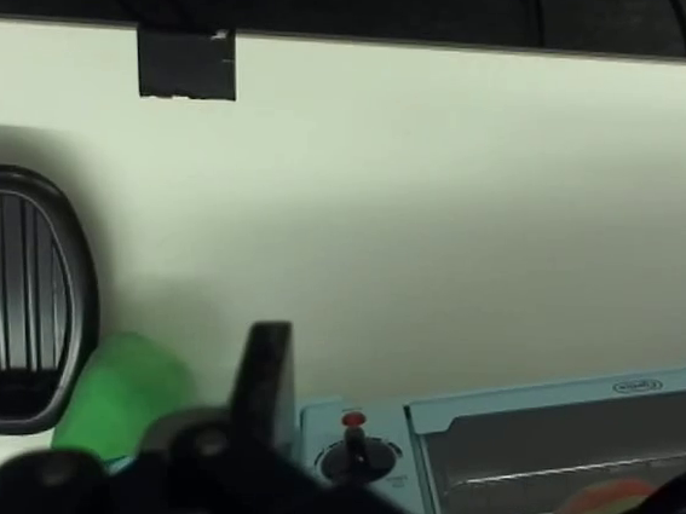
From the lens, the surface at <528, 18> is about 117.8 centimeters away.
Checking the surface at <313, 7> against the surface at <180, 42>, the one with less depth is the surface at <180, 42>.
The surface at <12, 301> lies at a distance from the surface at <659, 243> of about 36.0 centimeters.
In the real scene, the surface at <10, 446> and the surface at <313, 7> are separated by 79.1 centimeters, point to point.
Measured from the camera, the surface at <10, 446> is 52.7 centimeters away.
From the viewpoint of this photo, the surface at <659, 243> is 49.9 centimeters away.
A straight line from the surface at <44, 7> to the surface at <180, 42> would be 79.6 centimeters long.
